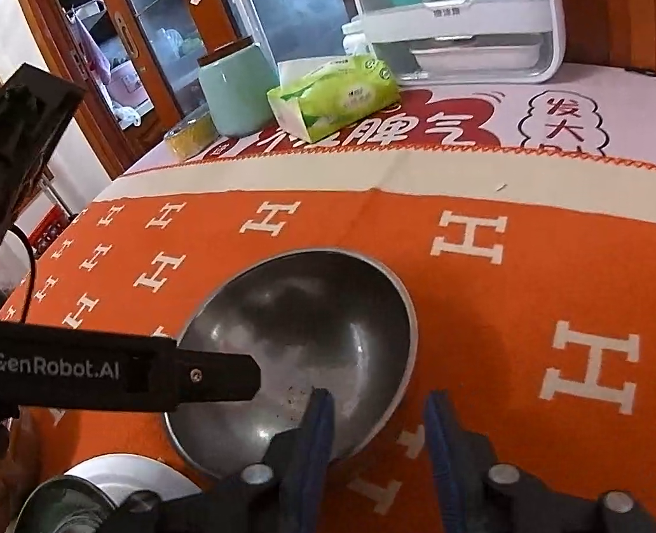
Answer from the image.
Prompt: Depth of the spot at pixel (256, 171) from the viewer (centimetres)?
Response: About 41.9 cm

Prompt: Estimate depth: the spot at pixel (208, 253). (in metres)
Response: About 0.327 m

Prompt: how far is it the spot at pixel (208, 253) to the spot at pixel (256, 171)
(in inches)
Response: About 5.2 in

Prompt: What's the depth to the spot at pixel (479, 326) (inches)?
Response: About 7.2 in

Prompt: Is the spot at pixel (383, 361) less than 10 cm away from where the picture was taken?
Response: No

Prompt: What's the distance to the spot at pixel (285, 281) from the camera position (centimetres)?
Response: About 18.6 cm

